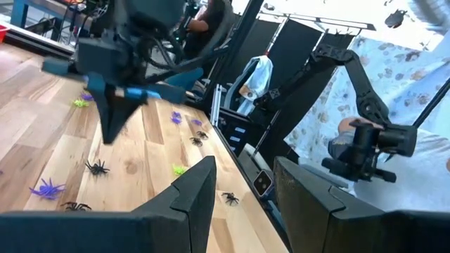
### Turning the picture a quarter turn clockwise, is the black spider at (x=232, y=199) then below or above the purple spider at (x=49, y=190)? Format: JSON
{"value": "below"}

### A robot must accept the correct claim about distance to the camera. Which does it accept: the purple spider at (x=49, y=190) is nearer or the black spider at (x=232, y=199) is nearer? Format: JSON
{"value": "the purple spider is nearer"}

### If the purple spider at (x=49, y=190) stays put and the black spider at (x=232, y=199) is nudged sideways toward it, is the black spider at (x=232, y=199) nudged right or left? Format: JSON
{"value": "left"}

